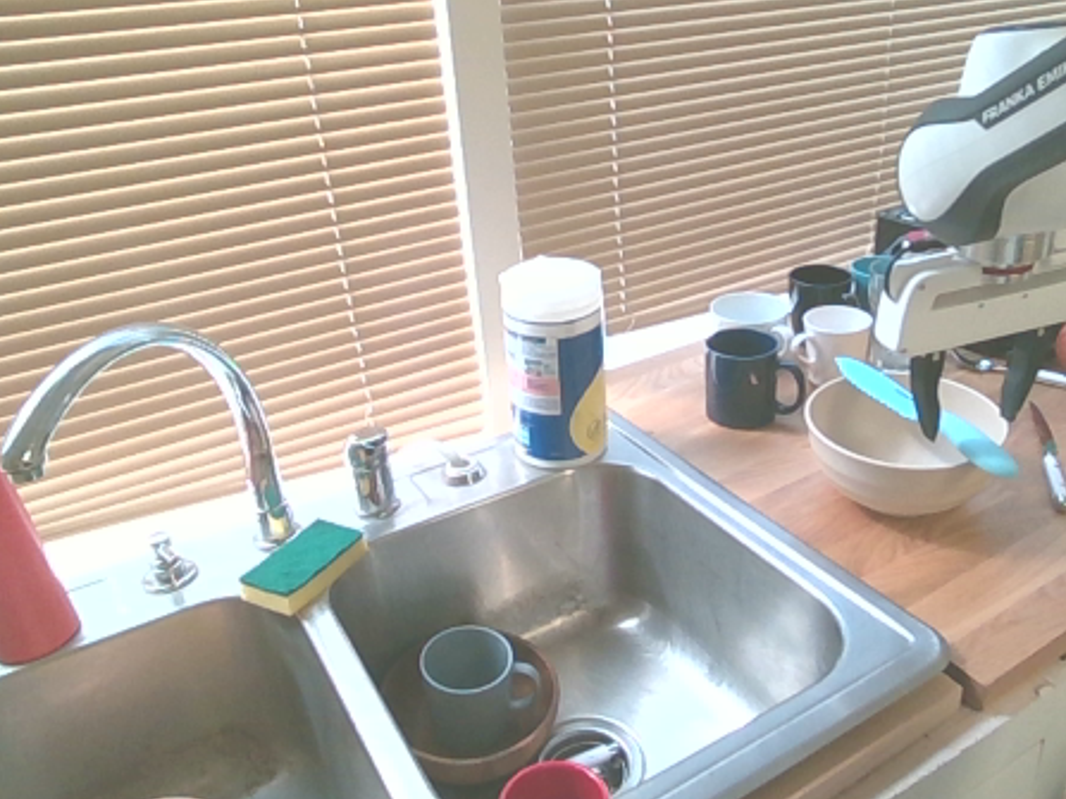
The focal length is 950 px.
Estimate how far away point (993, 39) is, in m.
0.689
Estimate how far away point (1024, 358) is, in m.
0.830
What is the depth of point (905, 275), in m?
0.757
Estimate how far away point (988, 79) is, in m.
0.696
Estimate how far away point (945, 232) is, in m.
0.633
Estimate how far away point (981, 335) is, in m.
0.794
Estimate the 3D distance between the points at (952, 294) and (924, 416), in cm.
12.1
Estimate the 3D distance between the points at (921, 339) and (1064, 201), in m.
0.185
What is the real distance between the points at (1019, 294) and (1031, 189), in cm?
20.5
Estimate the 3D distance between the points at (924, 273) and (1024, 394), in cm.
18.7
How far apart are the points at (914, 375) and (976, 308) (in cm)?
7.9
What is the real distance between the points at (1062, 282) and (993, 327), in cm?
7.1
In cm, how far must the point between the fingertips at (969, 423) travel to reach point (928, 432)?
5.0
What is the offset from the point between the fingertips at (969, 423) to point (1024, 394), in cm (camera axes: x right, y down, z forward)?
4.5, -2.6, -1.0
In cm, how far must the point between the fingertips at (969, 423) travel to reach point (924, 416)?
5.6
